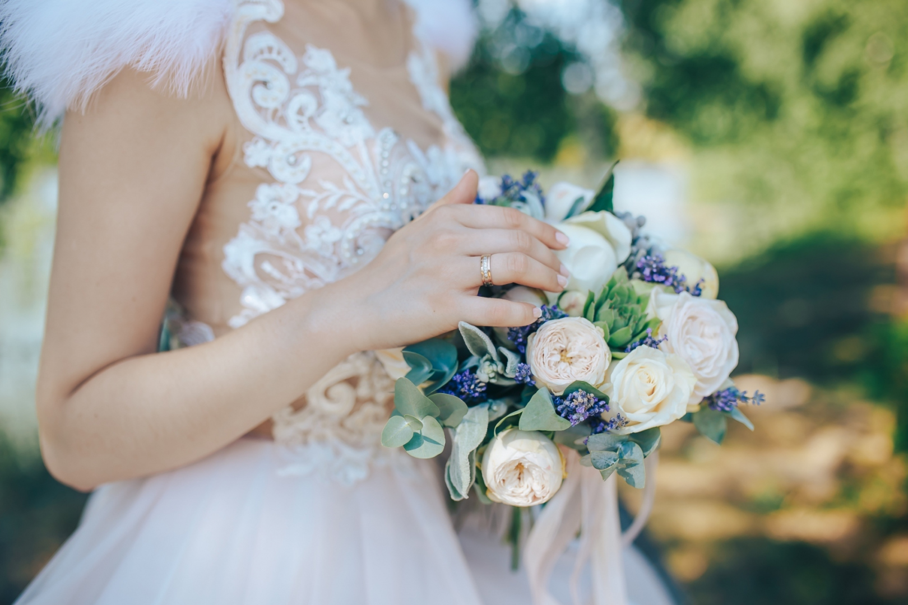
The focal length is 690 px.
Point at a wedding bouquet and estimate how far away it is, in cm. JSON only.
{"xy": [572, 359], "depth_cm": 46.7}
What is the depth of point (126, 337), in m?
0.544
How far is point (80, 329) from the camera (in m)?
0.529
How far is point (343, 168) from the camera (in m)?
0.602
